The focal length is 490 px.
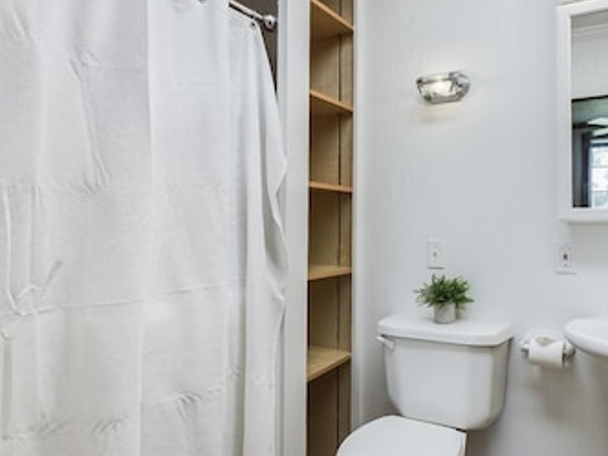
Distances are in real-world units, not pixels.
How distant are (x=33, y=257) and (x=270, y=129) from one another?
2.47ft

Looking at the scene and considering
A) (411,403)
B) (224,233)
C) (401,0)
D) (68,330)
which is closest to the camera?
(68,330)

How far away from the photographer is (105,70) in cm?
118

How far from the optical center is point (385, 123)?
2.09 metres

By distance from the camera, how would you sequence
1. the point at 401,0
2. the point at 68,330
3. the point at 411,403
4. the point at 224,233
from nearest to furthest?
the point at 68,330
the point at 224,233
the point at 411,403
the point at 401,0

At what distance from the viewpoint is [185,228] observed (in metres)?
1.31

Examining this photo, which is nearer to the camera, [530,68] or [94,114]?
[94,114]

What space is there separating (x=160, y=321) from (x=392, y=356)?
0.87 meters

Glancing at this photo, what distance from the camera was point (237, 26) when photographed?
5.00 ft

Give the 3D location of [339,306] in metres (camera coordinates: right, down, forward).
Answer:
(0.17, 0.36, 2.15)

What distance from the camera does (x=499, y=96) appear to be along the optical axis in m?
1.80

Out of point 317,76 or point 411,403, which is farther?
point 317,76

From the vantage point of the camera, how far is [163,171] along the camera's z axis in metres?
1.29

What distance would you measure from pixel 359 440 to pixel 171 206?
88 centimetres

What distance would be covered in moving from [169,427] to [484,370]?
1005mm

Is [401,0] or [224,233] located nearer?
[224,233]

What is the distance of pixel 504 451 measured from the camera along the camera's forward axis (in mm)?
1682

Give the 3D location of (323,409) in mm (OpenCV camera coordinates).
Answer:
(95, 839, 2179)

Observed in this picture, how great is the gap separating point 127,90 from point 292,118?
641mm

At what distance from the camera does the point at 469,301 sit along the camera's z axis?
69.4 inches

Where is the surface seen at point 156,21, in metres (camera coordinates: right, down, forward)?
(-0.33, -0.47, 1.31)

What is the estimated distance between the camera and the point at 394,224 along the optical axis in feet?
6.64

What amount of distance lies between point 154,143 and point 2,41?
13.1 inches
